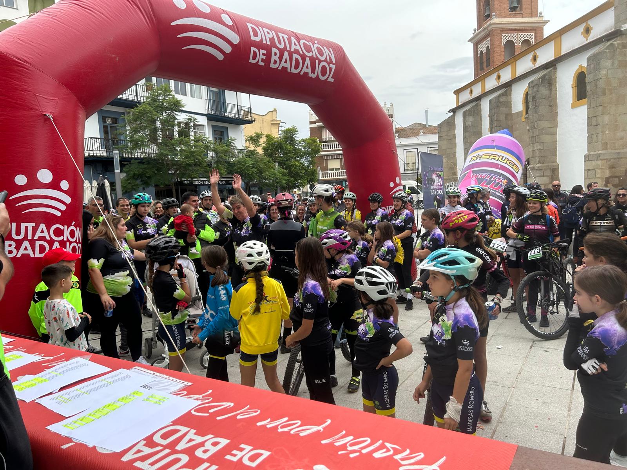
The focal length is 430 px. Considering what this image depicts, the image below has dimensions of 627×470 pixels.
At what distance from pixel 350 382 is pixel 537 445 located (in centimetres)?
181

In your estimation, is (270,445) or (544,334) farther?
(544,334)

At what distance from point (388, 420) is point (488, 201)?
10841 mm

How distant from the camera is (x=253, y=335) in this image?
147 inches

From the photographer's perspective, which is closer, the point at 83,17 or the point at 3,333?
the point at 3,333

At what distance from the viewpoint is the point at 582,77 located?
22609 millimetres

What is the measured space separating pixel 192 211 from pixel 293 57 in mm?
2916

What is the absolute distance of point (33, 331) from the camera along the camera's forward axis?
14.2 feet

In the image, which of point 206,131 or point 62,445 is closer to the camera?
point 62,445

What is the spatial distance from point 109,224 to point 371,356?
282cm

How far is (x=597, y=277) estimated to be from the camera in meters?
2.52

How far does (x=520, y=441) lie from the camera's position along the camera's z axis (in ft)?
11.5

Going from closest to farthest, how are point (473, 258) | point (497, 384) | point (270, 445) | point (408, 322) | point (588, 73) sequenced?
1. point (270, 445)
2. point (473, 258)
3. point (497, 384)
4. point (408, 322)
5. point (588, 73)

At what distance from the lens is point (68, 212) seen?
4.50 m

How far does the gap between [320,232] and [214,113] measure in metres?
28.3

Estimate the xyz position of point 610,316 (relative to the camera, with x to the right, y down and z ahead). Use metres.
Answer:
(1.71, 0.47, 2.50)

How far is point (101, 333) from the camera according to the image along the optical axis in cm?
498

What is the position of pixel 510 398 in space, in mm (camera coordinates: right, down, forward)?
(1909, 1583, 4207)

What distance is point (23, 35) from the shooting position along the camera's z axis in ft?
14.1

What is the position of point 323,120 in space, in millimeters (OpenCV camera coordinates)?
(207, -2288, 8648)

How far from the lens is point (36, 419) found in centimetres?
188

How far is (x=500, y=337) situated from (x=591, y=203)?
114 inches

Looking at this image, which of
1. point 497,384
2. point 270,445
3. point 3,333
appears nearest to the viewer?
point 270,445
